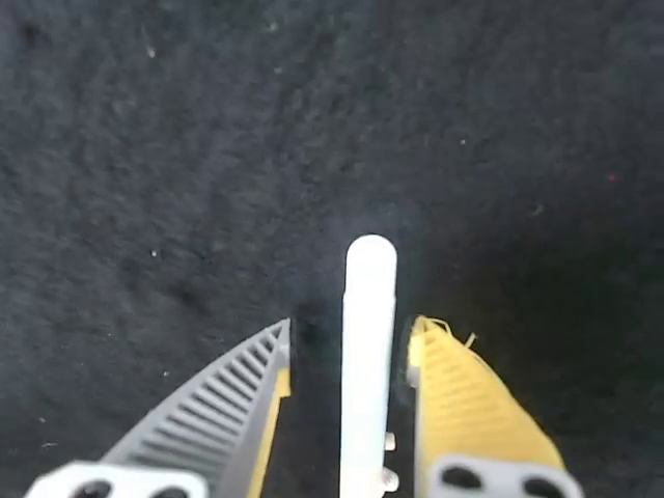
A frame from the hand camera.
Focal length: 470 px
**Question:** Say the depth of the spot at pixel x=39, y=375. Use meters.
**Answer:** 0.164 m

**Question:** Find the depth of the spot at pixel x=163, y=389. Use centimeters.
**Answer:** 15.6 cm

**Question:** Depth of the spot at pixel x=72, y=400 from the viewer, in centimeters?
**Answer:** 16.7 cm

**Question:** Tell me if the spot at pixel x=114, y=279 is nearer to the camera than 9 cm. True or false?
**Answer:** false

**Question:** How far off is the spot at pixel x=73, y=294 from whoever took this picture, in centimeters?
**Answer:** 14.4 cm

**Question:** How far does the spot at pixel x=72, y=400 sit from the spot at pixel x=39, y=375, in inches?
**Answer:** 0.6 in

